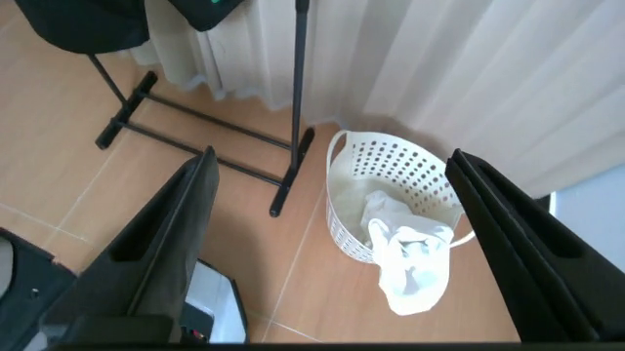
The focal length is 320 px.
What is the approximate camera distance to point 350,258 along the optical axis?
1207mm

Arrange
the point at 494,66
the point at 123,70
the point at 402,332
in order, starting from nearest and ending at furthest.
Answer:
the point at 494,66, the point at 402,332, the point at 123,70

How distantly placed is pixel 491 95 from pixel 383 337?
2.917 ft

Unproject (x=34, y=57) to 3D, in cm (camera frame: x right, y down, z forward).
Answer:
(-132.1, -58.1, 146.3)

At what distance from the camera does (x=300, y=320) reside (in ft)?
3.61

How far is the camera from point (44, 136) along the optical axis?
1.29 meters

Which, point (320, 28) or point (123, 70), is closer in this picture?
point (320, 28)

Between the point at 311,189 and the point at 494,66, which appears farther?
the point at 311,189

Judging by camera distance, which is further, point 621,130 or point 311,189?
point 311,189

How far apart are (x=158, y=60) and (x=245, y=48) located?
54.6 centimetres

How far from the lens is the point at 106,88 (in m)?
1.43

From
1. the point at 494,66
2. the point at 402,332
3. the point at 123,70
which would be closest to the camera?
the point at 494,66

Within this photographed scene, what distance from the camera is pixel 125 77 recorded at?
1.44 metres

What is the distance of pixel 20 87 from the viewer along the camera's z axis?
1.38 m

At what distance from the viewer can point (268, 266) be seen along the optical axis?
3.820 ft

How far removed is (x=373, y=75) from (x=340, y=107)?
0.32 meters

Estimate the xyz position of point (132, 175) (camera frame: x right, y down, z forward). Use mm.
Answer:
(-725, -13, 1256)

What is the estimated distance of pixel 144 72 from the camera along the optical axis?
146.3cm

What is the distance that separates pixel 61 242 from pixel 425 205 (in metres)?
1.34

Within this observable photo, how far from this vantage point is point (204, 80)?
1466 mm

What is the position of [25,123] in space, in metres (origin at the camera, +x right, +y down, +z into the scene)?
(-1.212, -0.235, 1.303)

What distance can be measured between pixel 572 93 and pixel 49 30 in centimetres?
130.9

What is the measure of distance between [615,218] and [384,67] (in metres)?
0.86
